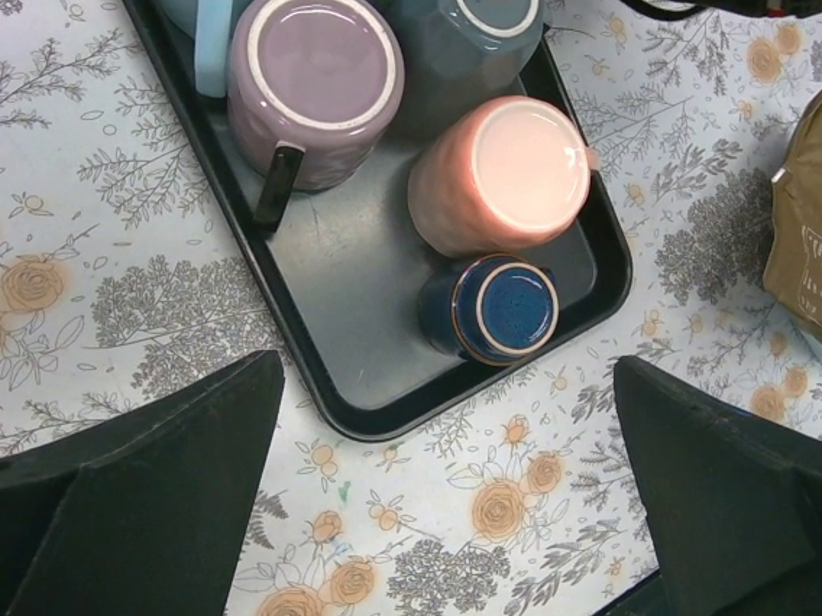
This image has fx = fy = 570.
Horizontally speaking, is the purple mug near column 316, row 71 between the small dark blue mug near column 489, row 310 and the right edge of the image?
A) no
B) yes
A
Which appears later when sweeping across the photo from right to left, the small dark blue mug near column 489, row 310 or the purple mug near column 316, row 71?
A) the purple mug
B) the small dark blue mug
A
